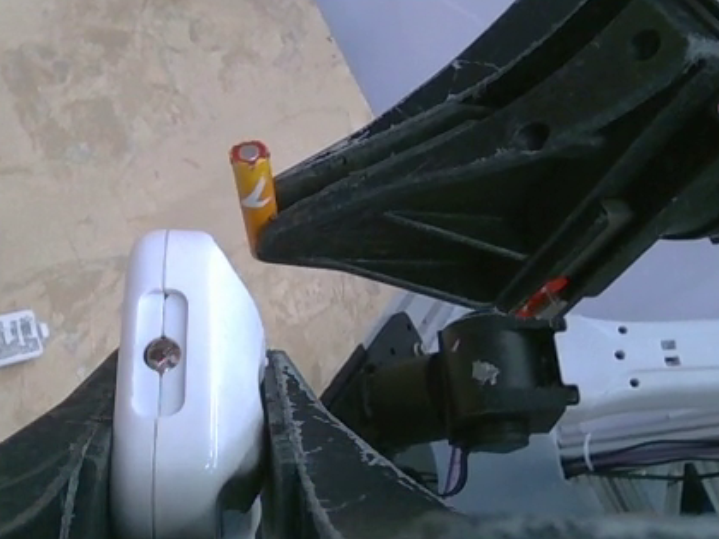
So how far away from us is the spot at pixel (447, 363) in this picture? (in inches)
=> 19.8in
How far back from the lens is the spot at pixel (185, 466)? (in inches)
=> 3.6in
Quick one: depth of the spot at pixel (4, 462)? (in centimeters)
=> 8.3cm
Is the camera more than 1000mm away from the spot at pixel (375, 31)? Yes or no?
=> No
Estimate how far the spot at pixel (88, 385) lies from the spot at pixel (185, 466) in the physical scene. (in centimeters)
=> 3.3cm
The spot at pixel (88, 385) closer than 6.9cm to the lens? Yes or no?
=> No
